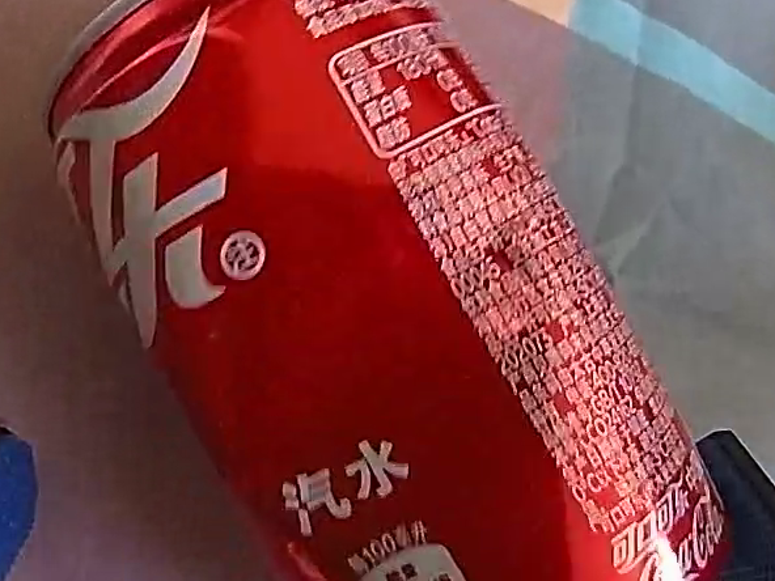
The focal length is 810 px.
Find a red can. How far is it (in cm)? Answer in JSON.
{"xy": [386, 329], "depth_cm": 8.2}
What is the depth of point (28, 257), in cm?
12.0
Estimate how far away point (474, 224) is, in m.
0.087
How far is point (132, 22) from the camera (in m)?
0.093
